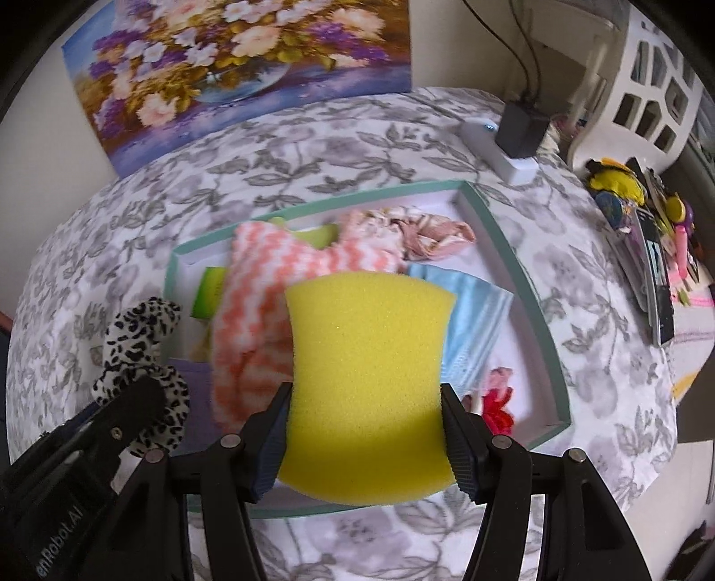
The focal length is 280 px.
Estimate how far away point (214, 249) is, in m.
0.228
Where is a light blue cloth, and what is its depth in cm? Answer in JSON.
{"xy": [480, 311], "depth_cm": 16.4}
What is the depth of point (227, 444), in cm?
7.2
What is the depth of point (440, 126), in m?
0.303
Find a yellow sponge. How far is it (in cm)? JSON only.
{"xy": [366, 434], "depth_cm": 9.2}
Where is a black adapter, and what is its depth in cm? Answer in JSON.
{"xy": [522, 126], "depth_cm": 19.9}
